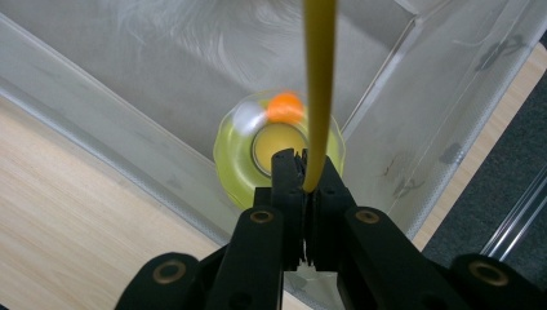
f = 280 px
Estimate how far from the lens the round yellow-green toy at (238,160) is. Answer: 16.5 cm
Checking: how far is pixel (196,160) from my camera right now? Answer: 31.1 cm
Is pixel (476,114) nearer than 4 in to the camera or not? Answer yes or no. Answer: no
